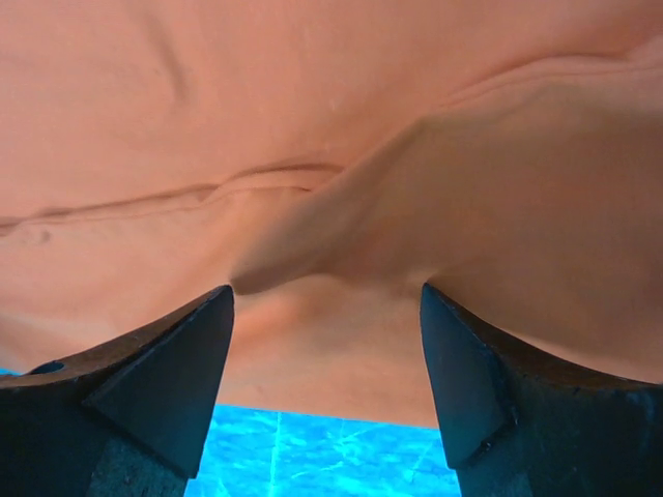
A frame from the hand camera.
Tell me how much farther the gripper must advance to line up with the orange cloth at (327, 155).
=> 28 mm in the pointing direction.
